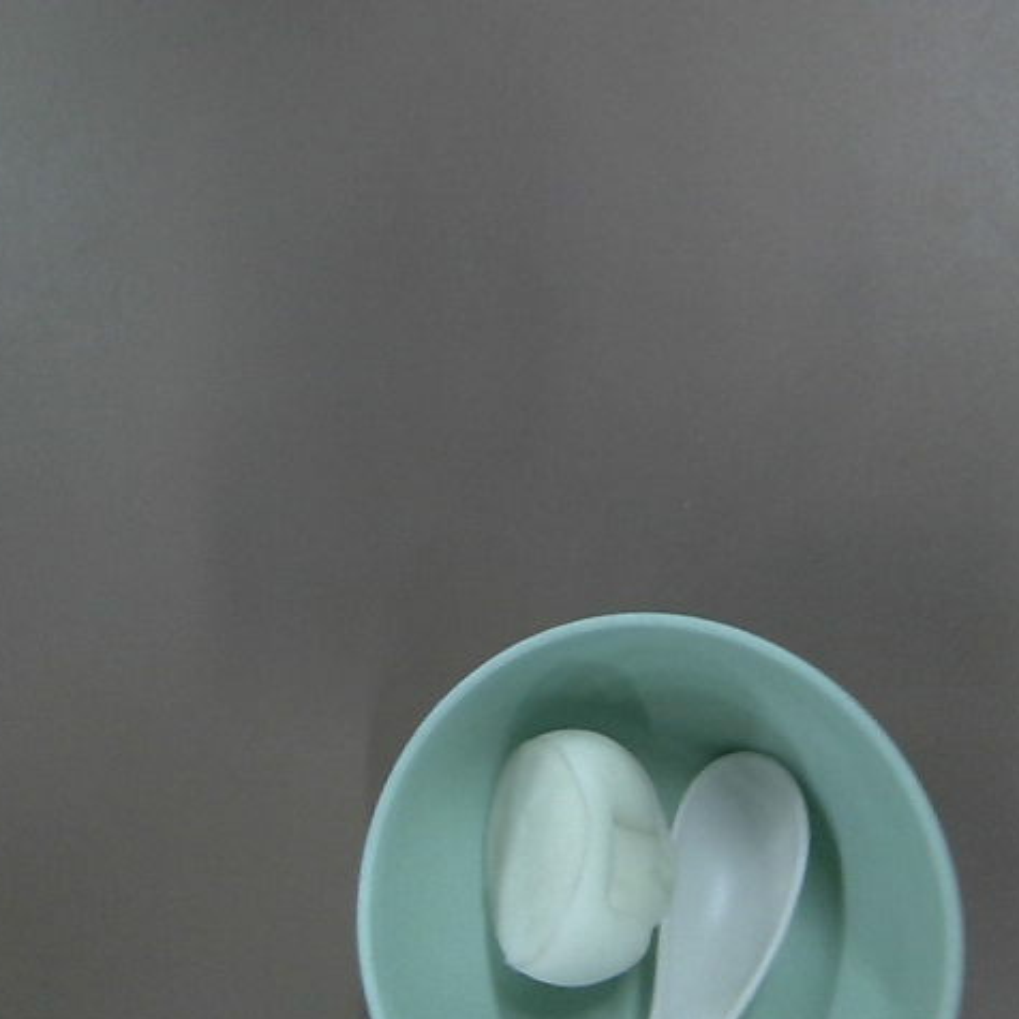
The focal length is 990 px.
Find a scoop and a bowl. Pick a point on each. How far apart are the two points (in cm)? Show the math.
Scoop: at (743, 833), depth ≈ 26.3 cm
Bowl: at (686, 690), depth ≈ 25.0 cm
Gap in the image plane ≈ 4.4 cm
Depth gap = 26.3 - 25.0 = 1.3 cm
Straight-line distance = √(gap in the image plane² + depth gap²) = √(4.4² + 1.3²) = 4.6 cm
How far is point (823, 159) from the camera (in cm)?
30.5
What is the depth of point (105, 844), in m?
0.312
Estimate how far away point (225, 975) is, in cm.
29.5
